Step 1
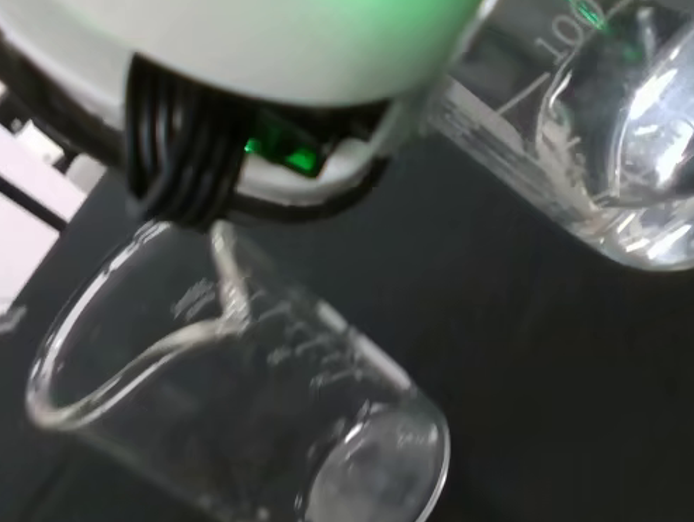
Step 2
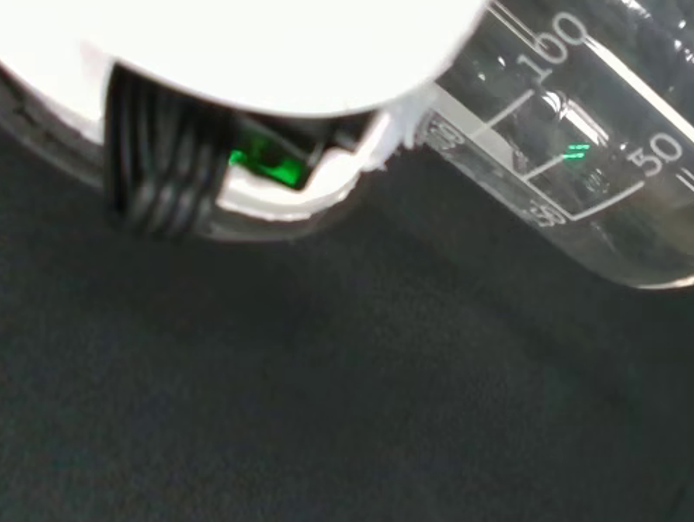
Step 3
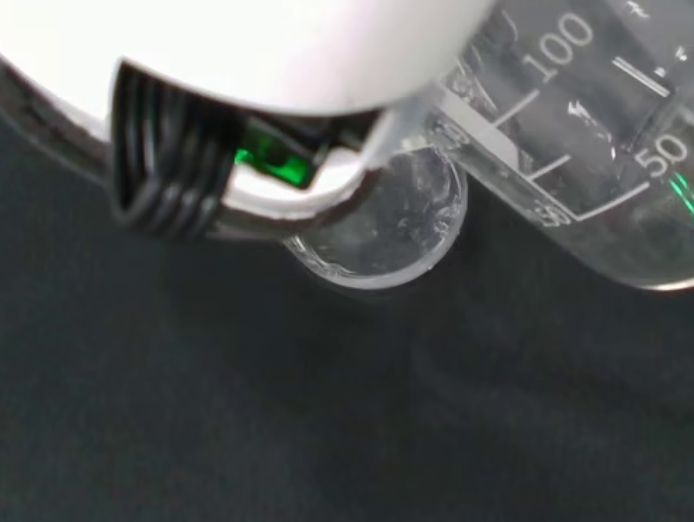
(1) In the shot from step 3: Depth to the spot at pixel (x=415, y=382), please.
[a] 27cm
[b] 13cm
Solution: [a] 27cm
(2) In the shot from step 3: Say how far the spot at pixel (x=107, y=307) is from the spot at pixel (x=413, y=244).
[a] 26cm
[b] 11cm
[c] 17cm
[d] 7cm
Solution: [b] 11cm
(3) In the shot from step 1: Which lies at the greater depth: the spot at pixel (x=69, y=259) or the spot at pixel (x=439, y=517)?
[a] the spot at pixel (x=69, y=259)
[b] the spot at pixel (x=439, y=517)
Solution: [a] the spot at pixel (x=69, y=259)
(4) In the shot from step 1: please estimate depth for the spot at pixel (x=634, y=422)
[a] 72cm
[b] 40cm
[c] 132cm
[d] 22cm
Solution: [d] 22cm
